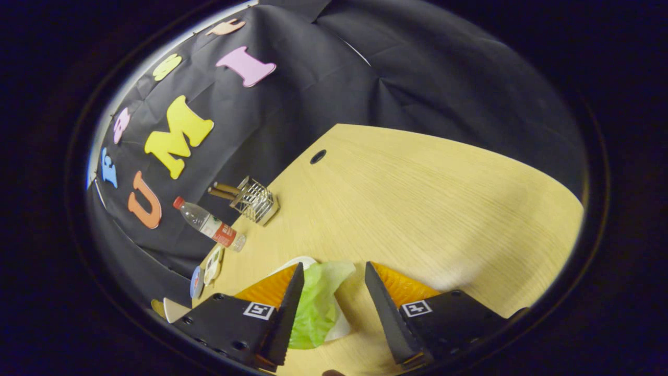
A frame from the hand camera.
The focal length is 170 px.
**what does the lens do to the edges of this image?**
fisheye distortion with dark, blacked-out corners

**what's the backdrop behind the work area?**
black fabric-like sheeting with colorful letters on it

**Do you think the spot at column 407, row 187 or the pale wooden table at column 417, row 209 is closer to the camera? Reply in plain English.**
Of the spot at column 407, row 187 and the pale wooden table at column 417, row 209, the one in front from the camera's view is the pale wooden table at column 417, row 209.

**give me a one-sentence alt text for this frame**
Fisheye view of a two-jawed gripper over a leafy green item, with a bottle, a wire basket and colorful letters in the background.

